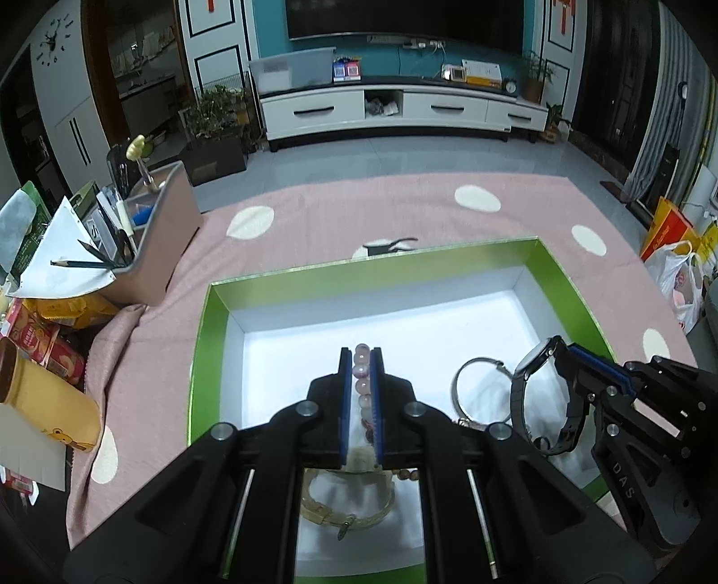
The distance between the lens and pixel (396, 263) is 197 mm.
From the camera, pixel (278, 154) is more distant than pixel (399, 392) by 1420 mm.
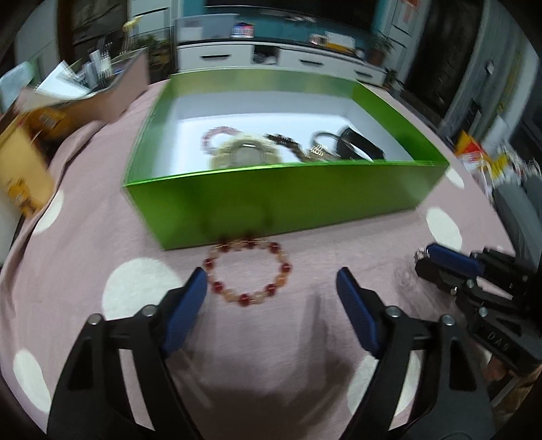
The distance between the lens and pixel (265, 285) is 140 mm.
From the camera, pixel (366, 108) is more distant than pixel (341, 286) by 150 mm.
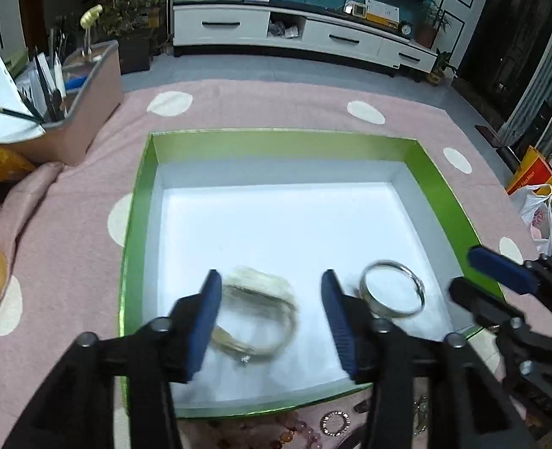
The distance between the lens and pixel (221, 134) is 206 mm.
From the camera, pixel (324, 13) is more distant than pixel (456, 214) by 1053 mm.
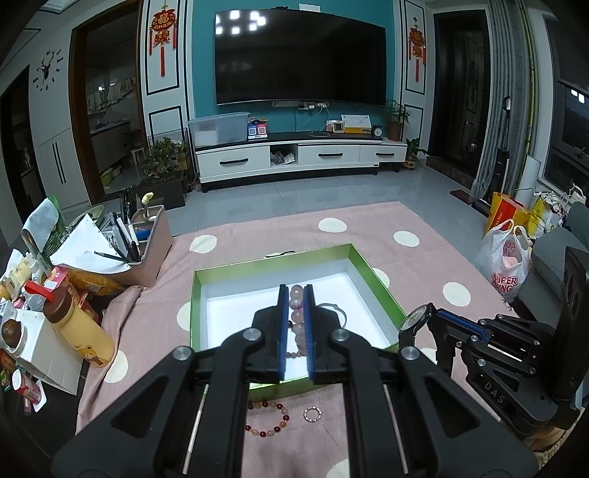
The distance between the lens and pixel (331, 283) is 409 mm.
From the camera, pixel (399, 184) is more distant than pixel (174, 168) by 282 mm.
